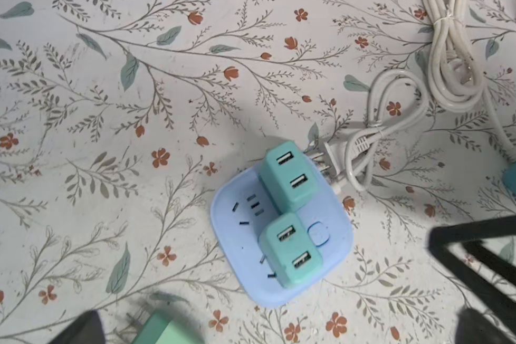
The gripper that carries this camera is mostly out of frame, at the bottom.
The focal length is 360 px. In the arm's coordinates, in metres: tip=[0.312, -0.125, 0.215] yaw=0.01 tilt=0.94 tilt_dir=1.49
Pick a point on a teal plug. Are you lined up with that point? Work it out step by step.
Teal plug: at (286, 245)
Spot straight below the gripper: (242, 324)
Gap right in the picture ~ 0.023 m
Gap up in the picture ~ 0.044 m
Picture right, in the arm's axes = (cos(yaw), sin(yaw)) = (cos(0.01), sin(0.01)) = (1.000, 0.010)
Picture up, in the arm's axes = (-sin(yaw), cos(yaw)) = (-0.010, 1.000)
Move = gap right * picture right + gap up * picture up = 0.023 * (1.000, 0.010) + 0.044 * (-0.010, 1.000) = (0.023, 0.044) m
Target = tip + move = (0.312, -0.125) + (0.023, 0.044) = (0.335, -0.081) m
Distance to move = sqrt(0.023**2 + 0.044**2) = 0.050 m
Lined up (within 0.02 m)? 0.050 >= 0.02, so no
